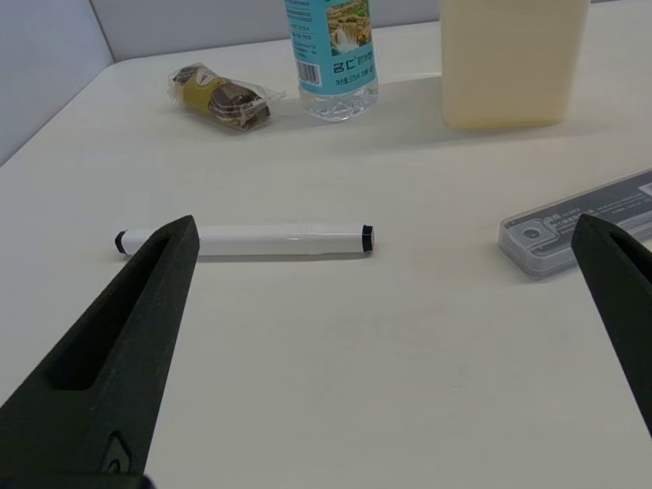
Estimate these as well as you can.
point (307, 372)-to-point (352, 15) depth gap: 15 cm
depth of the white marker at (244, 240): 29 cm
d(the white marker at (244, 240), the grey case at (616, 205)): 20 cm
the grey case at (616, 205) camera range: 25 cm
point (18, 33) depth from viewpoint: 48 cm
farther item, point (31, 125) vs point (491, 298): point (31, 125)
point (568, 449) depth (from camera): 17 cm
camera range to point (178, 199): 36 cm
